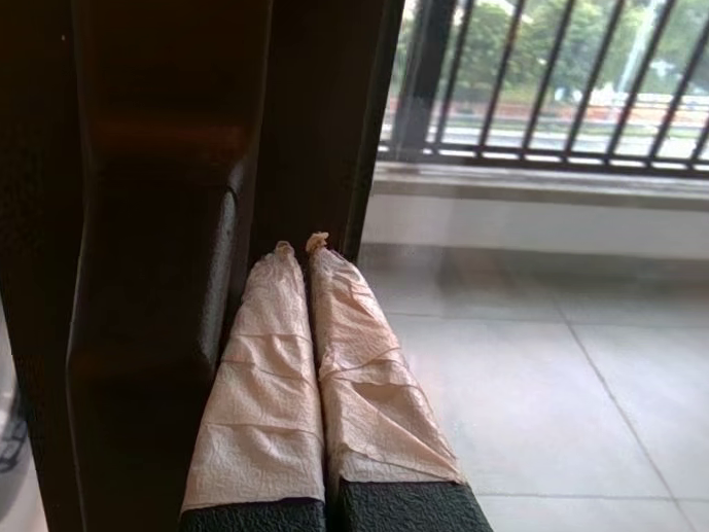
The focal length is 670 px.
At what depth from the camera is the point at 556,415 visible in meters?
1.79

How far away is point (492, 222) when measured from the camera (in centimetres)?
222.6

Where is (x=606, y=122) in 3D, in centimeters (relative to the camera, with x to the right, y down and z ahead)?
(78.1, -44.9, 232.6)

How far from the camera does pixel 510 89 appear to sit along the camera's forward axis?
2.17 metres

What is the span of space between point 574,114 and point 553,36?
11.43 inches

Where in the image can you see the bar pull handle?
(143, 267)

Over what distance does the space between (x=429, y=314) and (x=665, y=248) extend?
82.8 cm

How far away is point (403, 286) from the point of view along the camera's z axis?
6.979 feet

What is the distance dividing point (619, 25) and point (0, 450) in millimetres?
1980

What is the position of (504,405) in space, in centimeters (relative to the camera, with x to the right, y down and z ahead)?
(37.5, 35.9, 179.2)

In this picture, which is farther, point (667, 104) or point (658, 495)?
point (667, 104)

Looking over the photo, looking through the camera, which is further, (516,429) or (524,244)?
(524,244)

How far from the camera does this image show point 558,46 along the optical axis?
2.10 meters

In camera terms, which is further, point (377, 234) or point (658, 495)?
point (377, 234)

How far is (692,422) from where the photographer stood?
185.3 centimetres

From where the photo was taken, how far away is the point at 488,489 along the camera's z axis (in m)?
1.55

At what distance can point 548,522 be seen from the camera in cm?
151.5

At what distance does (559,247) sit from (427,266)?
43.0cm
